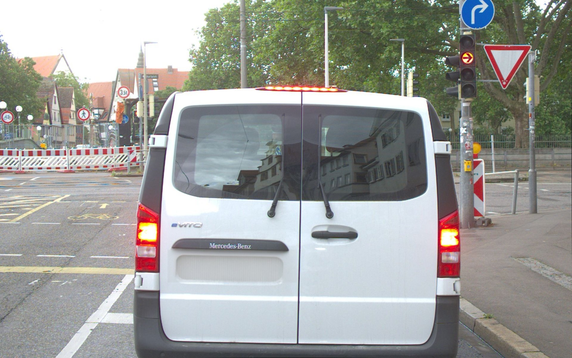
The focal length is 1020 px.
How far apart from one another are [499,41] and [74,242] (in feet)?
118

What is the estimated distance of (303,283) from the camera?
5161 mm

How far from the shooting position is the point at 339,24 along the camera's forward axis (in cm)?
4904

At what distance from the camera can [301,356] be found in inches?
204

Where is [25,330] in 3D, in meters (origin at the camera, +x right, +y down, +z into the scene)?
(-2.24, 1.33, 8.85)

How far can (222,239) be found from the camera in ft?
16.8

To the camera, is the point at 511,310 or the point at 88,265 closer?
the point at 511,310

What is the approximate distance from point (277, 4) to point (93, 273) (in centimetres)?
3169

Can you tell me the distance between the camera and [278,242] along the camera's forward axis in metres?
5.14

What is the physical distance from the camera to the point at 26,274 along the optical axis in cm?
1250

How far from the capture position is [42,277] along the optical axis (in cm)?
1225

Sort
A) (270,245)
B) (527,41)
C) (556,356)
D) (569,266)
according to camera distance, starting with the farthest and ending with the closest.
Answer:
(527,41) > (569,266) > (556,356) > (270,245)

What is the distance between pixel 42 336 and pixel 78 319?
85cm

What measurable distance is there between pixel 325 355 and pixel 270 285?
457 mm

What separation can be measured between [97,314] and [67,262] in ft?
13.9

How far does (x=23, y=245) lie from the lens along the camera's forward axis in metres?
15.9

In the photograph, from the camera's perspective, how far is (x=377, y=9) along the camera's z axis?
137ft

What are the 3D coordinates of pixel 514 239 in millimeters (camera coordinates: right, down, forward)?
(3918, 1081, 17389)

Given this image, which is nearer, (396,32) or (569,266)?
(569,266)

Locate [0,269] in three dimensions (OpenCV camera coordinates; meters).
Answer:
(-3.58, 1.17, 12.86)

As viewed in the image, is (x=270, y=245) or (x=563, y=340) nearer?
(x=270, y=245)

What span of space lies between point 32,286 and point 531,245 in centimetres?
820

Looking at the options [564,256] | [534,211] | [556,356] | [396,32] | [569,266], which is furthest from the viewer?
[396,32]
